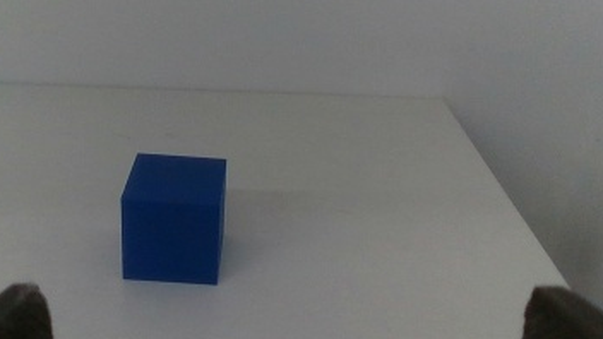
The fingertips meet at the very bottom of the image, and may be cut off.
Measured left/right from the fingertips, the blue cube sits 5 cm left.
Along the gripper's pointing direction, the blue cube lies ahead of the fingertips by 26 cm.
